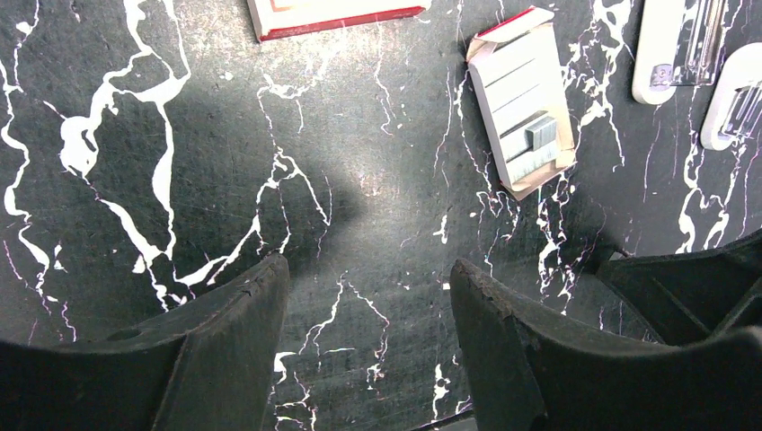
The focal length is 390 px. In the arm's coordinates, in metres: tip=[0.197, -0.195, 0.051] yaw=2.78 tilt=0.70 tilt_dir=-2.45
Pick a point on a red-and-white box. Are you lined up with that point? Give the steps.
Red-and-white box: pixel (287, 18)
Spot straight below the gripper: (336, 235)
Gap right in the picture ~ -0.022 m
Gap up in the picture ~ 0.089 m
Picture right, in the arm's axes = (cos(yaw), sin(yaw)) = (cos(2.78), sin(2.78)) = (-0.935, 0.354)
Picture up, in the arm's axes = (-sin(yaw), cos(yaw)) = (-0.354, -0.935)
Move = gap right * picture right + gap up * picture up = -0.022 * (-0.935, 0.354) + 0.089 * (-0.354, -0.935) = (-0.011, -0.091) m
Goal = tip + move = (0.197, -0.195) + (-0.011, -0.091) = (0.186, -0.286) m
Length of the move = sqrt((-0.011)**2 + (-0.091)**2) = 0.092 m
Lined up (within 0.02 m)? 0.092 >= 0.02, so no
